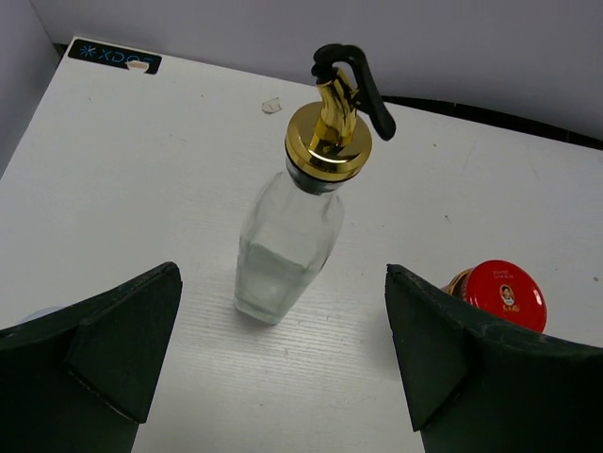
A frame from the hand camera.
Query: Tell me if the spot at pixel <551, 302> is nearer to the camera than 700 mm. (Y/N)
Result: Y
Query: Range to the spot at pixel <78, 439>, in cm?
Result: 8.3 cm
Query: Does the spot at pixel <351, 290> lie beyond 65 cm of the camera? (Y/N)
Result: N
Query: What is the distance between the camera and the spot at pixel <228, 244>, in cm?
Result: 39.8 cm
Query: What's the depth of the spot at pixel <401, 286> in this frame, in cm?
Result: 12.5 cm
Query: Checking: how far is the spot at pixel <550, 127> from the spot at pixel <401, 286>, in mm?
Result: 615 mm
